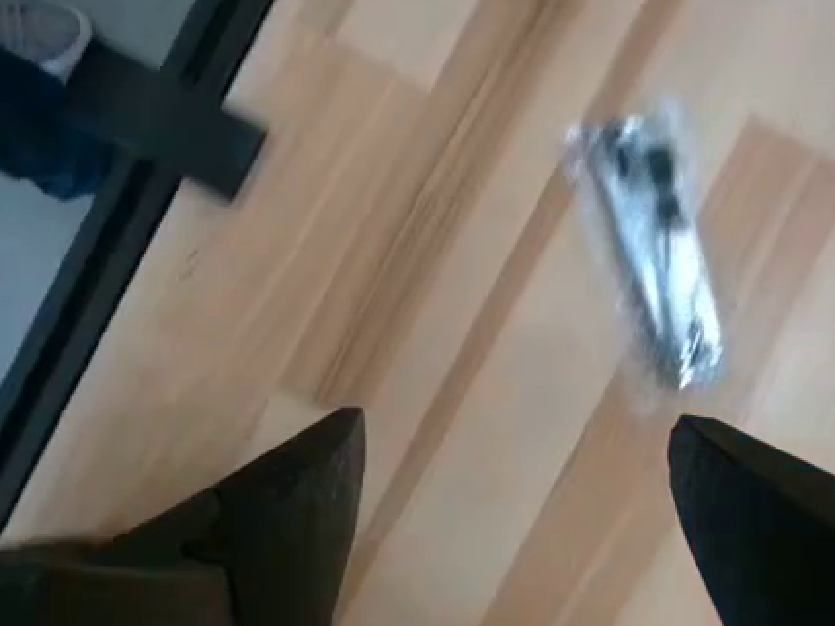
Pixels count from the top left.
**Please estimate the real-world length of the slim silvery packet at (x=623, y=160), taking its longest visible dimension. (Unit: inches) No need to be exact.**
3 in.

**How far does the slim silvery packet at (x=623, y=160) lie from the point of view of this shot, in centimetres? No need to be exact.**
19 cm.

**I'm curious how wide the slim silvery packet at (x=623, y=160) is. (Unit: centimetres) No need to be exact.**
3 cm.

